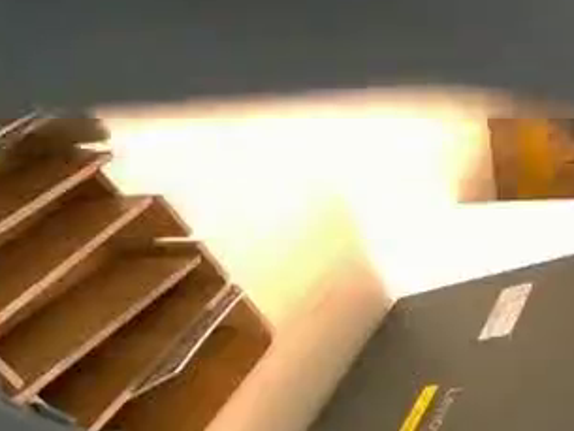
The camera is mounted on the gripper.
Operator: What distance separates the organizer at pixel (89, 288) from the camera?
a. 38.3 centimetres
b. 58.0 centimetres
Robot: a. 38.3 centimetres
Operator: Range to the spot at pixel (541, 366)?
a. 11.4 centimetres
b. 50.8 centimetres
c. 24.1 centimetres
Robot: b. 50.8 centimetres
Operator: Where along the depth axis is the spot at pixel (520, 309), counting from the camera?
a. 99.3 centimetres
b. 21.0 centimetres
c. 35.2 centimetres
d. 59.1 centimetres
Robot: d. 59.1 centimetres
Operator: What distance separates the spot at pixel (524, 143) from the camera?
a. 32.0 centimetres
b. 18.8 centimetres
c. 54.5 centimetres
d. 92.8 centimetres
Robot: d. 92.8 centimetres
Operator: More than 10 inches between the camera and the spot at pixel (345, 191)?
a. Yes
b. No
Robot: a. Yes
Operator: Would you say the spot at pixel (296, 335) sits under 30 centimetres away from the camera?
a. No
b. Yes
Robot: a. No
